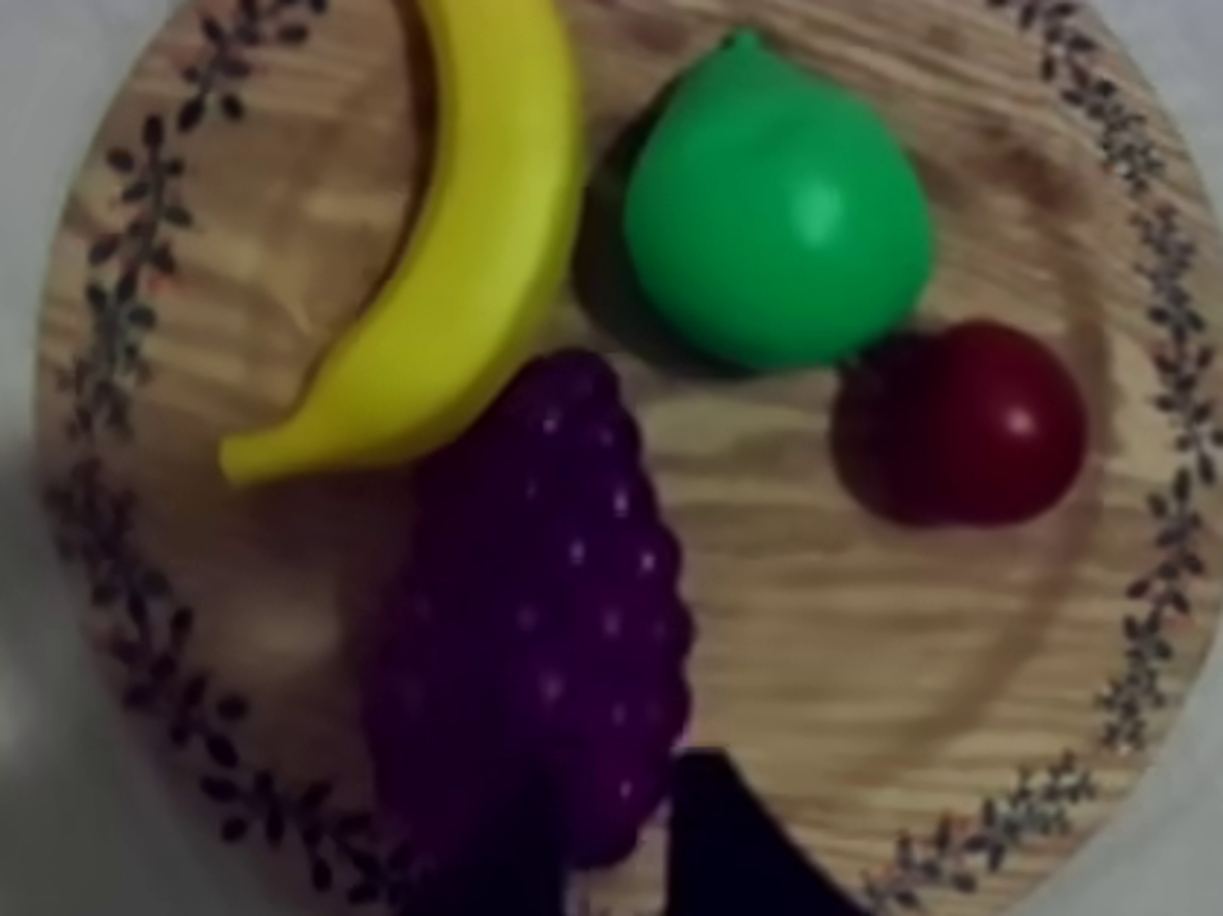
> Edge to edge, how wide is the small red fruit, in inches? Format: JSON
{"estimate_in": 1.9}
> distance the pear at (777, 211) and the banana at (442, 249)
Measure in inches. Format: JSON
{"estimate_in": 2.8}
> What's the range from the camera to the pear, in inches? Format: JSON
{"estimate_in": 8.6}
